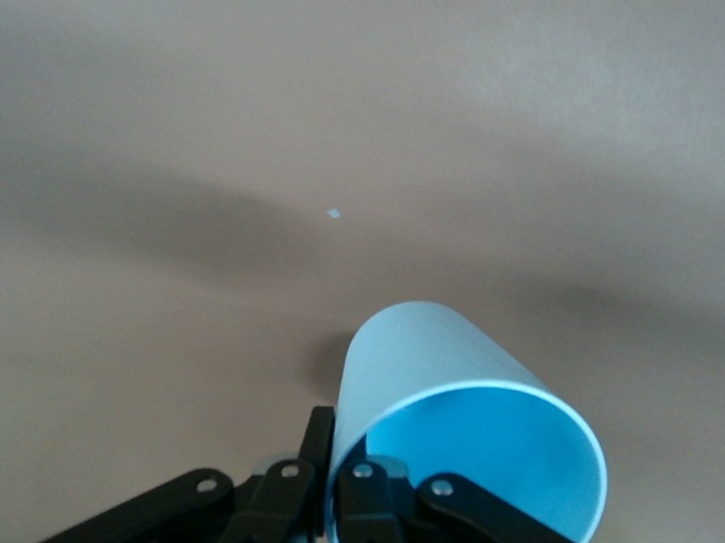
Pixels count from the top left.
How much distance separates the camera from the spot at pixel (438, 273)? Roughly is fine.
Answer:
38 centimetres
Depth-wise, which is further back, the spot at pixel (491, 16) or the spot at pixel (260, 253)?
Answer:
The spot at pixel (260, 253)
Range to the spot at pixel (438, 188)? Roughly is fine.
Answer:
36 centimetres
